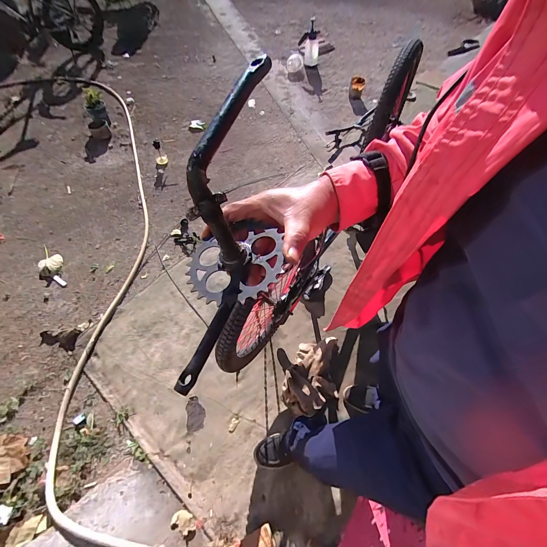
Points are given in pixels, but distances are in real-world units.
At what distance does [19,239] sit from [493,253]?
2.13m

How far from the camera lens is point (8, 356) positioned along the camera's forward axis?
124.8 cm

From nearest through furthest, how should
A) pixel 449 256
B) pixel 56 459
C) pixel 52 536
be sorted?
pixel 449 256 → pixel 52 536 → pixel 56 459

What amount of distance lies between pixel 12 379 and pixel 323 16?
2.95 meters

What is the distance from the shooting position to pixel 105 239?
165.5 centimetres

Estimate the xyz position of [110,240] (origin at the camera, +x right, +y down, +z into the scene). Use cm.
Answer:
(-94.5, -19.0, 165.0)

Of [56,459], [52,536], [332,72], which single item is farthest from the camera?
[332,72]

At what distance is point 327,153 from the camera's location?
1.90 meters

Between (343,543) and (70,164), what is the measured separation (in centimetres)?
254.0

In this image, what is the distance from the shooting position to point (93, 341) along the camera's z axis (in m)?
1.27

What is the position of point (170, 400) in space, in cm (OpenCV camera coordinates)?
(-41.1, 50.8, 113.8)

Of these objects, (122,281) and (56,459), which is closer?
(56,459)

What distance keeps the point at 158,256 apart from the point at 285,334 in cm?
85.9

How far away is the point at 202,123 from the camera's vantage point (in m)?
2.33

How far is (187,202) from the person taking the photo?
1.78 m

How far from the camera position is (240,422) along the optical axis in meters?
1.11

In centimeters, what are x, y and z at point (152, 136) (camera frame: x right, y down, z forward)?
(-97.5, -109.8, 229.0)

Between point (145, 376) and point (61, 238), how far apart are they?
106.4 centimetres

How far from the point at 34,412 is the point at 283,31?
281.8cm

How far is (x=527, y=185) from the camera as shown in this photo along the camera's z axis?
0.17 metres

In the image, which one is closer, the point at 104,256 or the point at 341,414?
the point at 341,414

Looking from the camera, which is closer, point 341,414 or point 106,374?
point 341,414

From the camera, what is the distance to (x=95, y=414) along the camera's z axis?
113.0 cm
